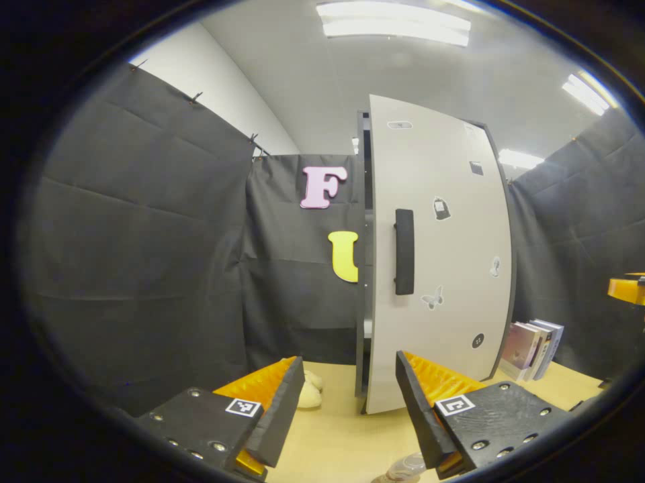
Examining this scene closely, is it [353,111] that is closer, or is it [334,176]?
[334,176]

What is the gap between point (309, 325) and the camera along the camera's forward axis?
45.60 inches

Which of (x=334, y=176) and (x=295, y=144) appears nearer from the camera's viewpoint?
(x=334, y=176)

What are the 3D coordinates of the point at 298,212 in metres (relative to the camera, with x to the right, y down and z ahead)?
(-0.157, -0.210, 1.378)

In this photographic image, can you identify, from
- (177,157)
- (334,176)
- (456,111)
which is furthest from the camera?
(456,111)

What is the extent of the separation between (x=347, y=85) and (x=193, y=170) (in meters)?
1.994

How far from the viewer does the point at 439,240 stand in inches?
16.44

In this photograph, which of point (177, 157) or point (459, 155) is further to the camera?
point (177, 157)

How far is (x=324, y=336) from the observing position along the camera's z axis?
113.1 cm

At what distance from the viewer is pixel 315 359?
1102 mm

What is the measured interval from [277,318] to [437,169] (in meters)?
1.164

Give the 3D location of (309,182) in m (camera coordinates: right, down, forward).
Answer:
(-0.097, -0.466, 1.452)

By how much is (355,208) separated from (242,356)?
1.293m

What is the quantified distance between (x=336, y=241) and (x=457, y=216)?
0.912 meters

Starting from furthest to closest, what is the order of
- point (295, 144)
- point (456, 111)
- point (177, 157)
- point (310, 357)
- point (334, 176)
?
point (295, 144) > point (456, 111) > point (334, 176) > point (310, 357) > point (177, 157)

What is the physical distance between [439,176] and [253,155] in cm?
148.1

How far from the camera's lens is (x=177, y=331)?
0.736 meters

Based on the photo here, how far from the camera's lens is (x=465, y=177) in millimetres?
435

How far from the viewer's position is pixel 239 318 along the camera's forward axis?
3.764ft

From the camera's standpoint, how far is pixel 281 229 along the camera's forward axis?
52.47 inches

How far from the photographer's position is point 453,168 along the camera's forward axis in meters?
0.436

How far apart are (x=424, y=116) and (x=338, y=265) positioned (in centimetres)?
100.2

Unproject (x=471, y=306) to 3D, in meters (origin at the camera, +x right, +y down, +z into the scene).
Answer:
(0.353, 0.178, 0.404)
